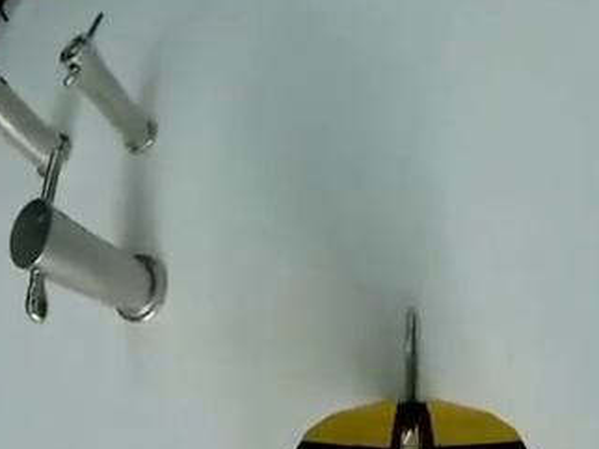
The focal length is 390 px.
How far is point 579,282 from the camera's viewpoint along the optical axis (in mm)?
121

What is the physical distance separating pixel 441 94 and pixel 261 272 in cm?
10.9

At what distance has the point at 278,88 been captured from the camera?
17.6 centimetres

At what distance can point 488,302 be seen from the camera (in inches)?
4.97

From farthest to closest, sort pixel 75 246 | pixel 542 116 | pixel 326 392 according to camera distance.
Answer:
pixel 542 116, pixel 326 392, pixel 75 246

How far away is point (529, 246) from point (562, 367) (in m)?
0.048

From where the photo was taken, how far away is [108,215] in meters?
0.168

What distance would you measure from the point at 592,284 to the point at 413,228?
0.075 meters

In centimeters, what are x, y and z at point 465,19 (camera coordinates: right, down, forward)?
(8.3, -11.1, 17.8)

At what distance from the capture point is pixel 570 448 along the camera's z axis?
100 mm

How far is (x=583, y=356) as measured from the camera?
0.111 meters

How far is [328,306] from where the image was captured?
0.448 ft

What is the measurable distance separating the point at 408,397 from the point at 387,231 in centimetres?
6.0

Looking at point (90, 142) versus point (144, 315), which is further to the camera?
point (90, 142)

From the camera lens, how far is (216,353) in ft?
0.450

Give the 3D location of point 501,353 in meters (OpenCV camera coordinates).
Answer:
(0.068, 0.045, 0.119)

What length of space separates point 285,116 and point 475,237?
0.310 feet

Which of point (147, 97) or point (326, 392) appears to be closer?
point (326, 392)

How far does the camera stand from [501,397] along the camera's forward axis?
11.3 cm

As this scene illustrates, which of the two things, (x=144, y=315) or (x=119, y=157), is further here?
(x=119, y=157)

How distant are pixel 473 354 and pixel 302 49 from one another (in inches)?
6.20

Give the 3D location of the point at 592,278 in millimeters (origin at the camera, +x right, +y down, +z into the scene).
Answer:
(111, 21, 121)

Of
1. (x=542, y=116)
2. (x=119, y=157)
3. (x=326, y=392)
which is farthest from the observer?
(x=119, y=157)
